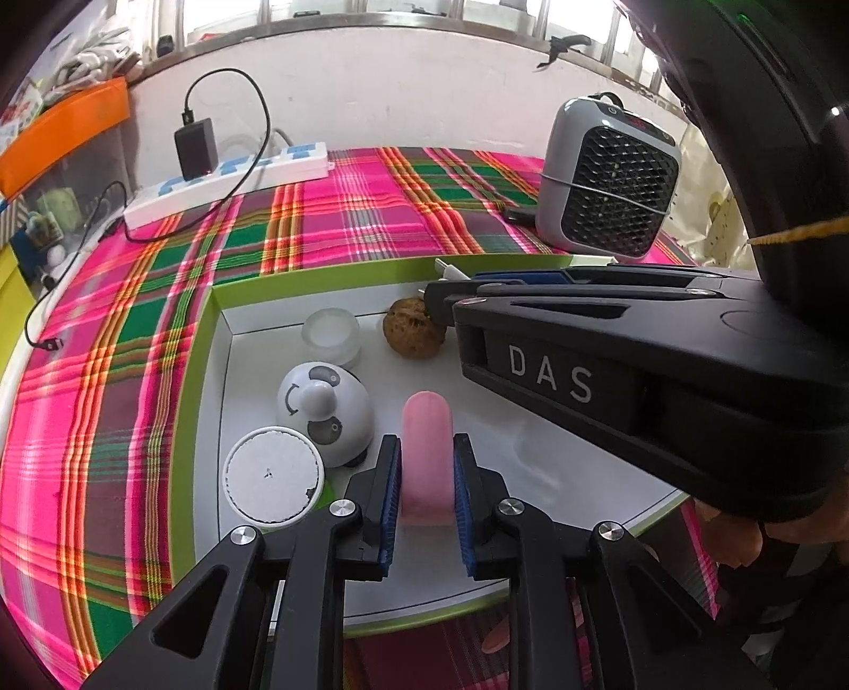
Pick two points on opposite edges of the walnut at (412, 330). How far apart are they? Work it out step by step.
Real size ≈ 3.0 cm
Opposite edges: (392, 305), (433, 356)
Size in the image = √((433 - 392)² + (356 - 305)²) = 65 px
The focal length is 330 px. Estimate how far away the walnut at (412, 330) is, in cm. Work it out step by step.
Distance from the camera = focal length × real size / size in the image = 330 × 3.0 / 65 = 15.2 cm
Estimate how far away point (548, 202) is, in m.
0.213
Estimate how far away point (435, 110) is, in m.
0.385
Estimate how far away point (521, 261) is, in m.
0.169
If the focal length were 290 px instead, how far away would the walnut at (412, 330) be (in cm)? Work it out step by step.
Distance from the camera = focal length × real size / size in the image = 290 × 3.0 / 65 = 13.4 cm
